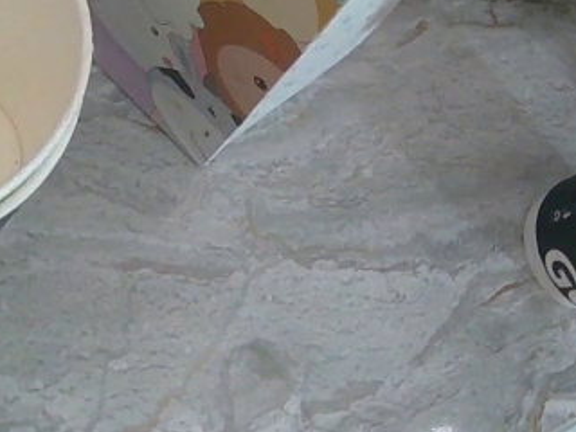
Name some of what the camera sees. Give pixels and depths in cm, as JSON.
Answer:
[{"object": "table", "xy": [305, 308], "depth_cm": 29.7}]

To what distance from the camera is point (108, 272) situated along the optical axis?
273 millimetres

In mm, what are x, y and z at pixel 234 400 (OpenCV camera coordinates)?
(-20, 70, 280)

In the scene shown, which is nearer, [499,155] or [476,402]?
[476,402]

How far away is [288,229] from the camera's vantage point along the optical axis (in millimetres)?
302

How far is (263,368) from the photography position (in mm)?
287

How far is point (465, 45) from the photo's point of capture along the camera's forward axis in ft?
1.161

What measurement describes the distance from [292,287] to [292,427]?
0.179 feet

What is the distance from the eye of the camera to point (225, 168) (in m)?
0.298

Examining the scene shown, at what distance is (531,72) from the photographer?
36.5 cm

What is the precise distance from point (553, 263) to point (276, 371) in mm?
134

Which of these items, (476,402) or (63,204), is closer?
(63,204)

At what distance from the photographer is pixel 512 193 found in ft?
1.131

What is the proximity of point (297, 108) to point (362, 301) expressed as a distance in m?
0.089

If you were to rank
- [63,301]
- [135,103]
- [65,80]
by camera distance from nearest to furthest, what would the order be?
[65,80] → [63,301] → [135,103]

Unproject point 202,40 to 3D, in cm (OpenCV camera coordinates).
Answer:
(-2.7, -5.6, 22.0)

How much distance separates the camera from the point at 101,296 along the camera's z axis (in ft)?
0.889

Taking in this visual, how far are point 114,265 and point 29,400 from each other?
0.055m
